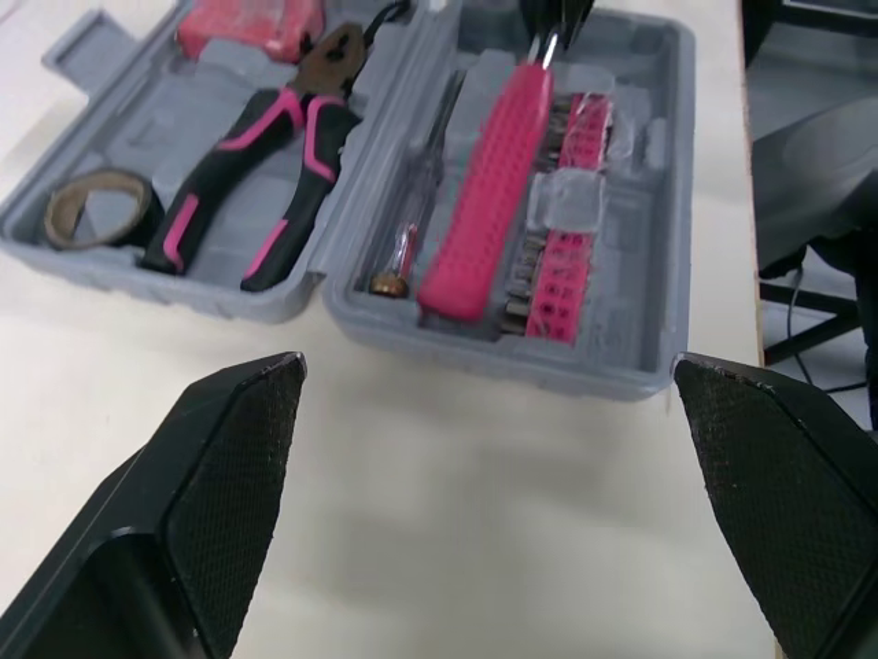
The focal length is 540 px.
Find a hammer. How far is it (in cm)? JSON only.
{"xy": [494, 192], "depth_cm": 19.3}
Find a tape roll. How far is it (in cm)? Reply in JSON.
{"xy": [93, 216], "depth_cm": 20.9}
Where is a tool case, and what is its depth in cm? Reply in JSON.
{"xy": [667, 164], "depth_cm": 21.6}
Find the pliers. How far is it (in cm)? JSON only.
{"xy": [323, 148], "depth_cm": 21.7}
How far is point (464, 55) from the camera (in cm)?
25.7
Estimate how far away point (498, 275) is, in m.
0.198
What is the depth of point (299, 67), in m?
0.247
